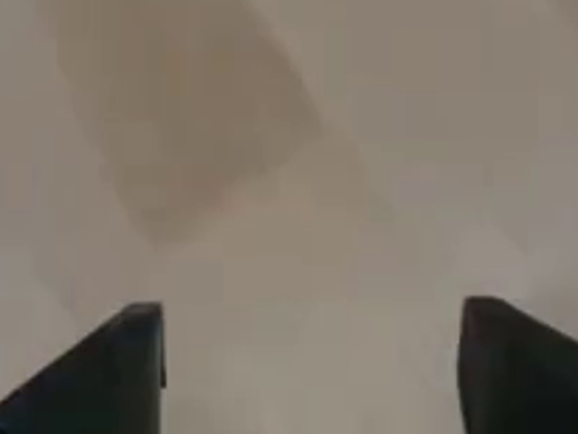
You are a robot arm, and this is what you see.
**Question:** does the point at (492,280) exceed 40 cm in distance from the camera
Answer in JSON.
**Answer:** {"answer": false}

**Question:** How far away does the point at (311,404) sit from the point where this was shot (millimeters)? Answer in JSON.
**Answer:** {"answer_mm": 179}

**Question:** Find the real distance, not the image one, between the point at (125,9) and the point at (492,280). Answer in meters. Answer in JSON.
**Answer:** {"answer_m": 0.105}

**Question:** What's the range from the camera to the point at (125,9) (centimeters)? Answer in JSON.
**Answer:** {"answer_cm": 21.1}

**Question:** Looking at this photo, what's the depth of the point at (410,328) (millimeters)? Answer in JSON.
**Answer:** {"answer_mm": 171}

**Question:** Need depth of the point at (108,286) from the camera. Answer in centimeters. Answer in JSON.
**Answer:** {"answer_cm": 20.4}

